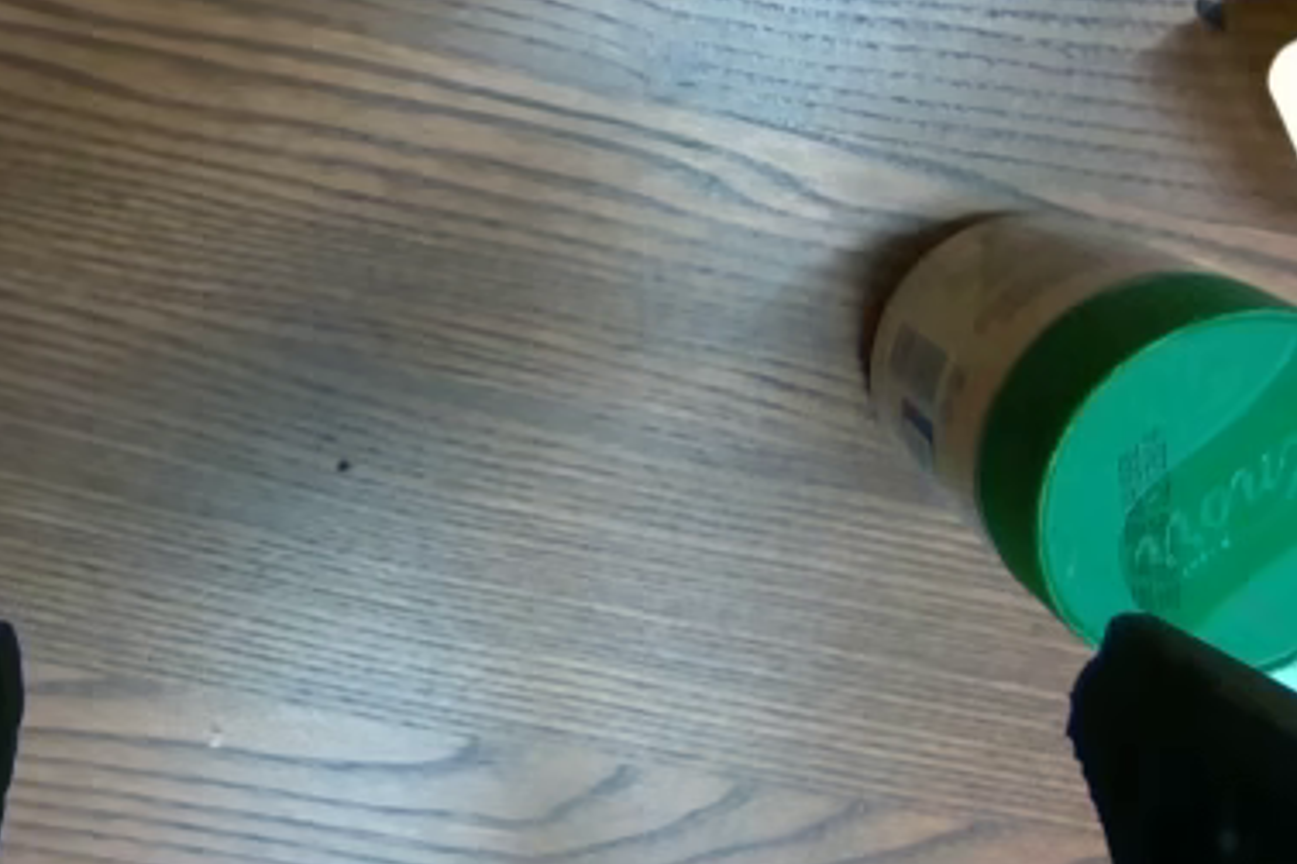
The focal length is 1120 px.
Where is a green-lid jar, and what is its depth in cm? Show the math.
Pixel: (1171, 435)
Edge pixels: (1076, 628), (1205, 272)
Apparent size = √((1205 − 1076)² + (628 − 272)²) = 379 px
Actual size ≈ 6.3 cm
Distance = focal length × actual size / apparent size = 1120 × 6.3 / 379 = 18.6 cm
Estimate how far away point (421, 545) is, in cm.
26.5
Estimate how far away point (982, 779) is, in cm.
28.6
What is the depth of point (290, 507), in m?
0.261
